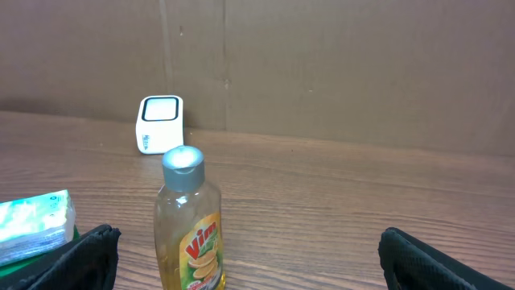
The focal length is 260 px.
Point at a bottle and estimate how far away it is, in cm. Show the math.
Pixel: (187, 209)
Endpoints: (154, 220), (220, 216)
Span in the image = sqrt((220 - 154)^2 + (220 - 216)^2) = 66 px
Physical span: about 5.2 cm
Distance from the camera = focal length * physical span / span in the image = 260 * 5.2 / 66 = 20.5 cm
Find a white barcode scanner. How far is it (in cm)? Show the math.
Pixel: (159, 115)
Endpoints: (136, 125), (181, 124)
Span in the image = sqrt((181 - 136)^2 + (125 - 124)^2) = 45 px
Physical span: about 8.8 cm
Distance from the camera = focal length * physical span / span in the image = 260 * 8.8 / 45 = 50.8 cm
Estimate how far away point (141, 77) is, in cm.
63.6
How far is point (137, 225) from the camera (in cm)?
34.9
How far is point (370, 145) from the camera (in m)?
0.602
